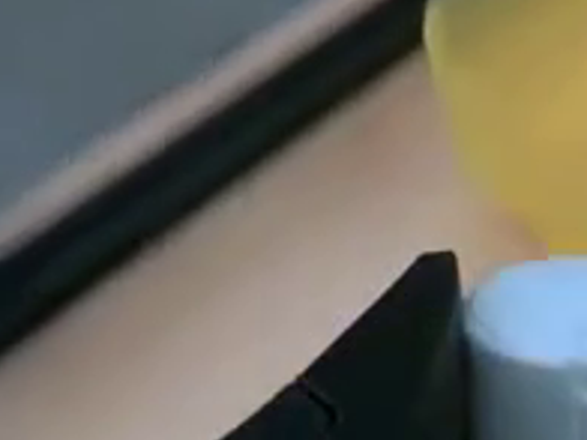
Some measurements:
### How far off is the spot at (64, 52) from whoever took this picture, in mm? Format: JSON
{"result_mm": 1538}

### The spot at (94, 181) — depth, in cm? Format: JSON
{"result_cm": 33.7}

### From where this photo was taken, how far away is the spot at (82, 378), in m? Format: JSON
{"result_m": 0.316}

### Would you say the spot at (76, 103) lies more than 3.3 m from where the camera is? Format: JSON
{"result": false}

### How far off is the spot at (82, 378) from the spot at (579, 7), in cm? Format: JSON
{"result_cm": 21.6}

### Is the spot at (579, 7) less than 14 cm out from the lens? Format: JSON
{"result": false}

